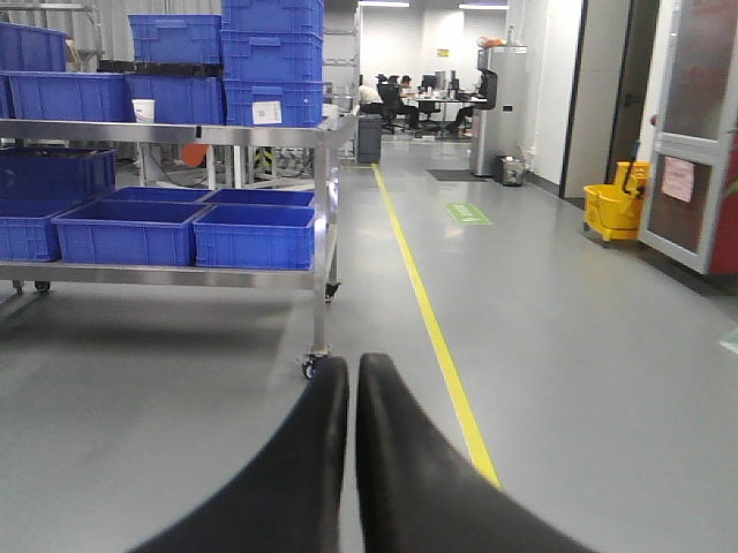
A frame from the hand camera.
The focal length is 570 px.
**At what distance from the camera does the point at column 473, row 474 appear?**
Roughly 0.07 meters

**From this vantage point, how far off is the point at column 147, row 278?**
Roughly 1.67 meters

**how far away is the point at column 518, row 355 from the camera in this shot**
Roughly 2.12 meters

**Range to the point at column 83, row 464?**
Roughly 1.44 meters

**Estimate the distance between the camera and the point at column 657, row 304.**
Roughly 2.65 meters

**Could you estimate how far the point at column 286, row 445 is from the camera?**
Roughly 0.08 meters

